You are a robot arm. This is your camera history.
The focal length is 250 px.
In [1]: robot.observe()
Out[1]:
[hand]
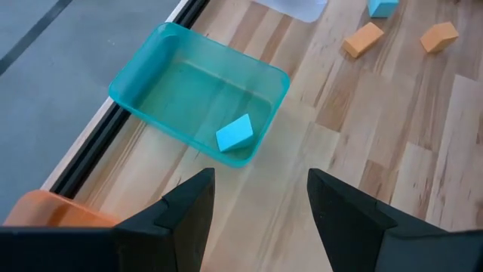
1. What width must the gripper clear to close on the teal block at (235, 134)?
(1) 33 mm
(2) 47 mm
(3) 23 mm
1
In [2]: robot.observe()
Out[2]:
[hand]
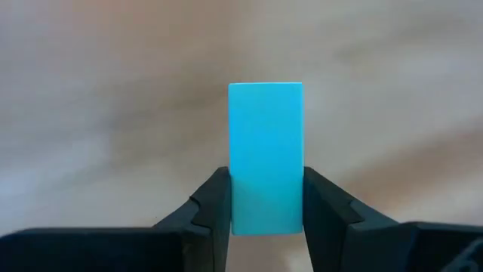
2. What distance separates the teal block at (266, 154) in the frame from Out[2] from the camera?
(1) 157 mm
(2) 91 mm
2
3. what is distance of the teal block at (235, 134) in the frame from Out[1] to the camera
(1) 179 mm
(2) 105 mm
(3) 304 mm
3
